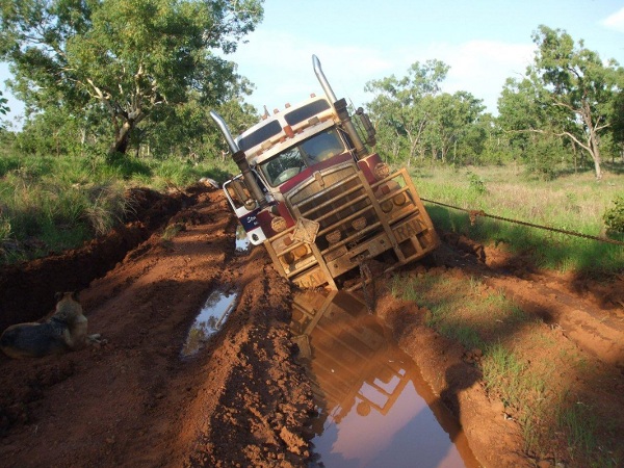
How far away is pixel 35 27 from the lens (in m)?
18.4

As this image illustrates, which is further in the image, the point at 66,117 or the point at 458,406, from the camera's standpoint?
the point at 66,117

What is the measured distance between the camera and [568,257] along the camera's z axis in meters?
8.46

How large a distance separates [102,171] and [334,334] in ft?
40.7

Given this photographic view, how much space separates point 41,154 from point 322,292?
68.1ft

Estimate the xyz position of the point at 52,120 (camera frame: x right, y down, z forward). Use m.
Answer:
(-11.47, -5.03, 23.59)

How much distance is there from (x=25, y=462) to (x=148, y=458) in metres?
0.91

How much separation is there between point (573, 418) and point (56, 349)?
16.9ft

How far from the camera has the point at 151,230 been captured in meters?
14.3

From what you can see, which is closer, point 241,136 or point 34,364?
point 34,364

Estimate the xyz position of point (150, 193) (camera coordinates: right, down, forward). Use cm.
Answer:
(-522, -129, 1723)

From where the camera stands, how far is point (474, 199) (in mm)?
13992

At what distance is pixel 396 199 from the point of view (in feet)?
27.2

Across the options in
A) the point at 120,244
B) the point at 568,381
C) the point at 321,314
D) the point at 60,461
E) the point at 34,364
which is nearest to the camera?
the point at 60,461

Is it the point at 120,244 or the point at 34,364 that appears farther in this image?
the point at 120,244

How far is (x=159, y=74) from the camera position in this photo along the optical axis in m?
16.3

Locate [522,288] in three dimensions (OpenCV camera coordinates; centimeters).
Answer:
(299, 78, 759)

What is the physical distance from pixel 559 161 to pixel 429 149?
15.8 m

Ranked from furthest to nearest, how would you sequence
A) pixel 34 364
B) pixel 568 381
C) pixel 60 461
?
pixel 34 364
pixel 568 381
pixel 60 461

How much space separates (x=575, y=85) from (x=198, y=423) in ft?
91.8

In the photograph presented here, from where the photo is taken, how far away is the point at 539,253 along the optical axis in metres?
9.20

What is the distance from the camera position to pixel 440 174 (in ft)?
106

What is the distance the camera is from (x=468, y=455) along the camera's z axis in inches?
170
